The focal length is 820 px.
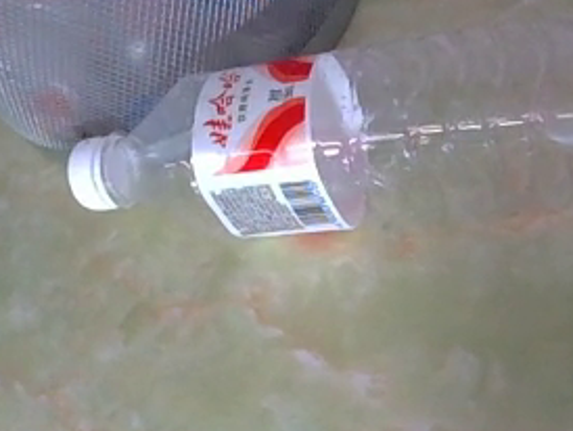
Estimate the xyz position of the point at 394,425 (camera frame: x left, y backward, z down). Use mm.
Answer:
(-38, -287, 74)

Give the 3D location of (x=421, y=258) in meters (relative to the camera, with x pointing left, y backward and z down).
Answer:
(-0.053, -0.316, 0.017)

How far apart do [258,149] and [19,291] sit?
15.7cm

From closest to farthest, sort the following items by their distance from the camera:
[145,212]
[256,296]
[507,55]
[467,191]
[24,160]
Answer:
1. [507,55]
2. [467,191]
3. [256,296]
4. [145,212]
5. [24,160]

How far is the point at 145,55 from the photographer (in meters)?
0.336

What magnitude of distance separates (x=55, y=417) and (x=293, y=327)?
108 millimetres

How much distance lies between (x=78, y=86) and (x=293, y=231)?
0.109 metres

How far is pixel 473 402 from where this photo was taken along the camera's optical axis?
280 millimetres

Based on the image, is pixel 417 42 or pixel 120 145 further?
pixel 120 145

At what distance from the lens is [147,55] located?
337mm

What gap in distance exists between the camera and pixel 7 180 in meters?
0.433

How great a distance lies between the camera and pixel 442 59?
290 mm

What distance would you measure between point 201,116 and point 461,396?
5.54 inches

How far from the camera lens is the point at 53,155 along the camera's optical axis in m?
0.429

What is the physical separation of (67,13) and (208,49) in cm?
6.2

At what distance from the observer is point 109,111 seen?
0.361m

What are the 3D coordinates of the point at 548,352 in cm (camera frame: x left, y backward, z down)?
(-9.1, -28.0, 4.8)

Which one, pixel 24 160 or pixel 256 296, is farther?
pixel 24 160

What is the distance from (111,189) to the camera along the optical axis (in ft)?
1.122

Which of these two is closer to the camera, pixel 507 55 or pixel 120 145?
pixel 507 55

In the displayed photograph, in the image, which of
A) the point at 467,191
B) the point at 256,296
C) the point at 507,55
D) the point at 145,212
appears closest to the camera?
the point at 507,55

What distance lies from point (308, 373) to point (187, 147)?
0.097 m

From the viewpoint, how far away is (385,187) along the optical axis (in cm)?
30.9
